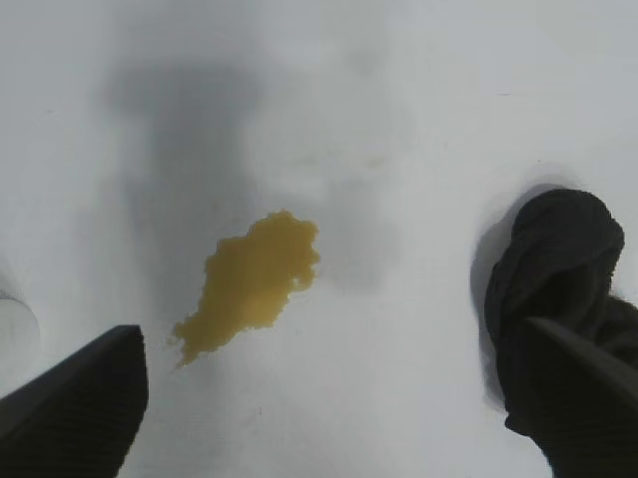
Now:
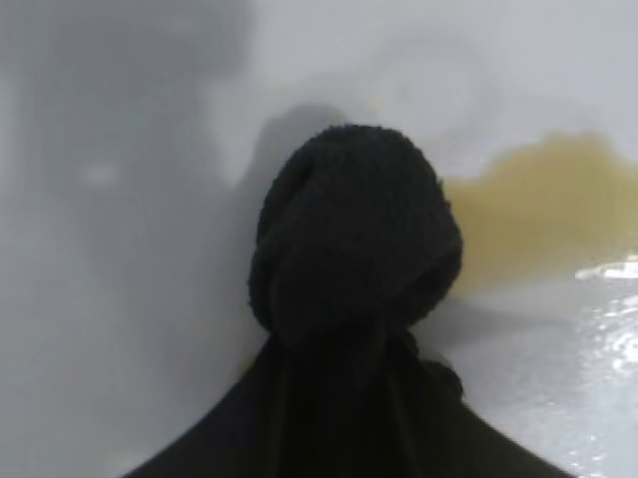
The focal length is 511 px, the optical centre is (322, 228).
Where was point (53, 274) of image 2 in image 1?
[82, 304]
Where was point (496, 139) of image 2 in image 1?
[252, 215]
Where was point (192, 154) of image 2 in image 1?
[132, 241]
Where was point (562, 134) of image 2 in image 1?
[277, 208]
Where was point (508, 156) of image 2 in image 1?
[258, 221]
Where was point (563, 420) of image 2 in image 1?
[295, 332]
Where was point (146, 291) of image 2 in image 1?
[120, 305]
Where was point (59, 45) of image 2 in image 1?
[74, 203]
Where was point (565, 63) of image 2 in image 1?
[273, 179]
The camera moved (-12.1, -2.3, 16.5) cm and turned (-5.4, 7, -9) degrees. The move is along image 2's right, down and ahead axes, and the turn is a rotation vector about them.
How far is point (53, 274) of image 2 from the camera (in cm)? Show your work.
In image 1: (82, 304)
Lens distortion: small
With the camera's turn undone = (82, 304) rotated by (5.4, -7, 9) degrees = (-3, 213)
Parallax in y = 213 - 274 = -61 px
Pixels from centre = 213 - 228 = -15 px
Depth = (focal length * move down - pixels from centre * move ahead) / parallax = (511 * (-2.3) - (-15) * 16.5) / (-61) = (-1175.3 - (-247.5)) / (-61) = -927.8 / (-61) = 15.2 cm
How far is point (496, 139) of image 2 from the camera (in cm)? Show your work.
In image 1: (252, 215)
Lens distortion: small
With the camera's turn undone = (252, 215) rotated by (5.4, -7, 9) degrees = (193, 150)
Parallax in x = 193 - 496 = -303 px
Pixels from centre = 193 - 322 = -129 px
Depth = (focal length * move right - pixels from centre * move ahead) / parallax = (511 * (-12.1) - (-129) * 16.5) / (-303) = (-6183.1 - (-2128.5)) / (-303) = -4054.6 / (-303) = 13.4 cm
